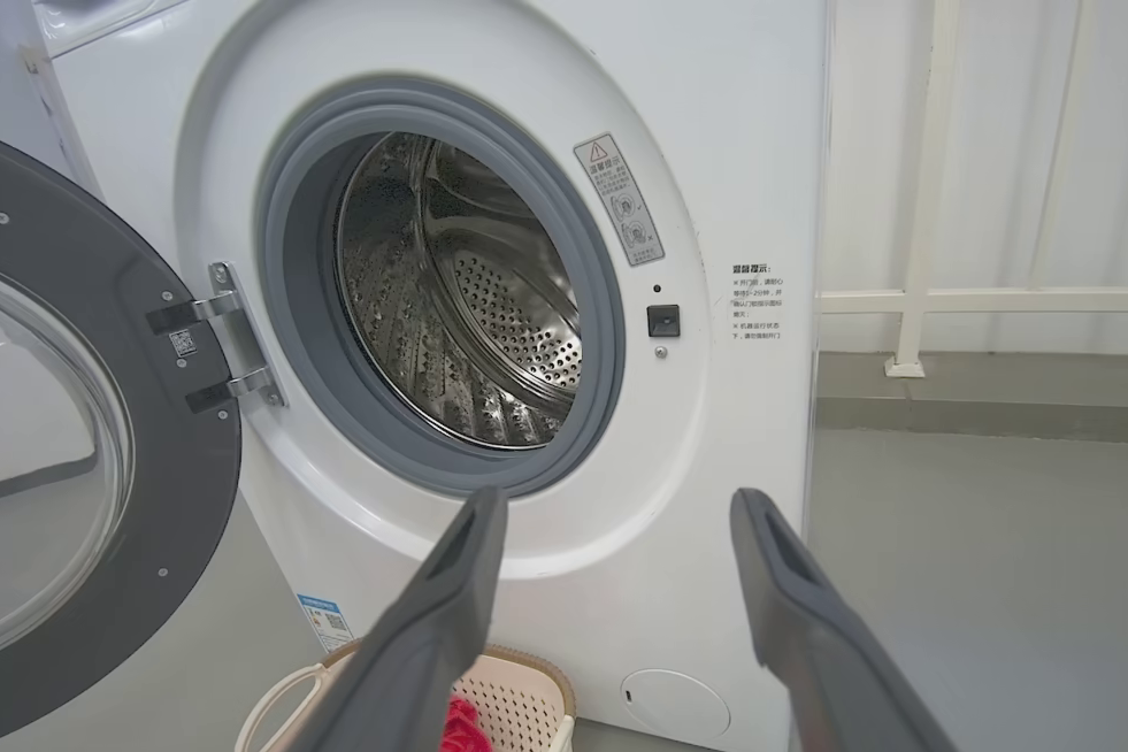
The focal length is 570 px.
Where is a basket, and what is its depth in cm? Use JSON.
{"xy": [516, 688], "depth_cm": 55.1}
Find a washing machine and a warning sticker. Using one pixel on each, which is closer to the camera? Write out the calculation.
Washing machine: pixel (424, 279), depth: about 73.8 cm
Warning sticker: pixel (598, 153), depth: about 34.6 cm
Depths: 34.6 < 73.8
Closer: warning sticker
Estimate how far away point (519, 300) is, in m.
0.753
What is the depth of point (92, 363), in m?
0.405
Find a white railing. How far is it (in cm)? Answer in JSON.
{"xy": [920, 300], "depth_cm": 100.9}
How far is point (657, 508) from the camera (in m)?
0.431
